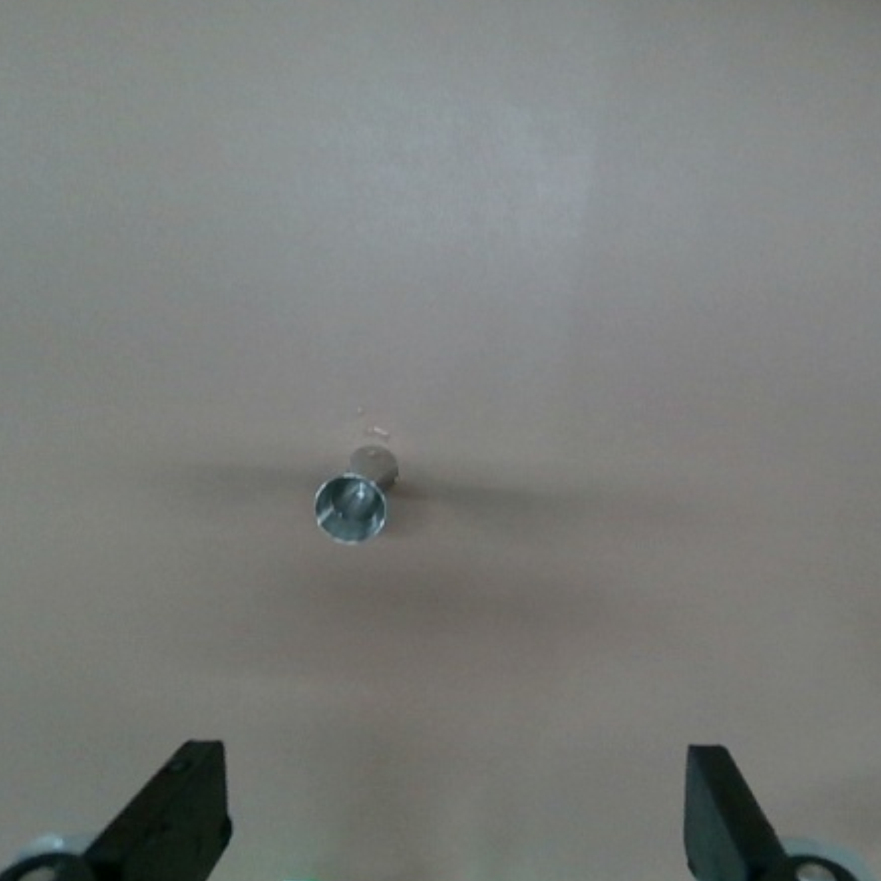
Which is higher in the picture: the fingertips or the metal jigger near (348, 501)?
the metal jigger near (348, 501)
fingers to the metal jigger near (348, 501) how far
approximately 38.5 centimetres
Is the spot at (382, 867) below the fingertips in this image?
yes
